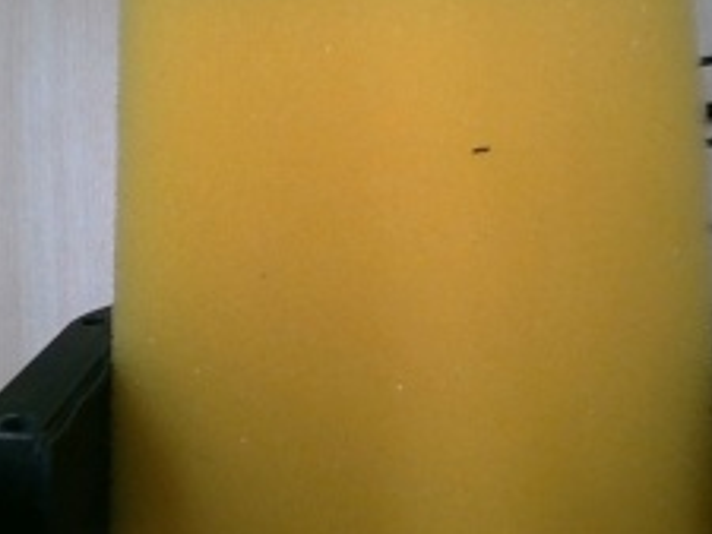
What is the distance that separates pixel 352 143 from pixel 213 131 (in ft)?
0.046

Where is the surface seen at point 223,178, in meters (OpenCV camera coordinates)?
(-0.013, -0.009, 0.069)

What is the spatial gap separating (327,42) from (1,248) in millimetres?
153

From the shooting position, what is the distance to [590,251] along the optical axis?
6.9cm

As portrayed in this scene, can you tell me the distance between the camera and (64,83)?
0.195m

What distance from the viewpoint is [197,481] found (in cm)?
6.6

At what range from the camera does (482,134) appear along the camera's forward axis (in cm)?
7.0

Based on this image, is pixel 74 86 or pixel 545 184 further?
pixel 74 86

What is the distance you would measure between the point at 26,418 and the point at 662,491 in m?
0.061

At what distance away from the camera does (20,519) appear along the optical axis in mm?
60

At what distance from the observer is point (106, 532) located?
6.7cm

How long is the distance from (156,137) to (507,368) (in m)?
0.042

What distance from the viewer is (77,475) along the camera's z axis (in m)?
0.061

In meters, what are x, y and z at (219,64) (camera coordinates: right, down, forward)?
(-0.014, -0.021, 0.071)

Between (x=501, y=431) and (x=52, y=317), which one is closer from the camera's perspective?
(x=501, y=431)

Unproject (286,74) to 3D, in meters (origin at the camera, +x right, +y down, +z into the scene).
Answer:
(-0.007, -0.020, 0.070)

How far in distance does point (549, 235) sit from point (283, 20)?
35mm

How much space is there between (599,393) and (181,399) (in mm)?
41

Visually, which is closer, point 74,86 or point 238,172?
point 238,172

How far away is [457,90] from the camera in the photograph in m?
0.070

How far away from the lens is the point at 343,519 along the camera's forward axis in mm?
66
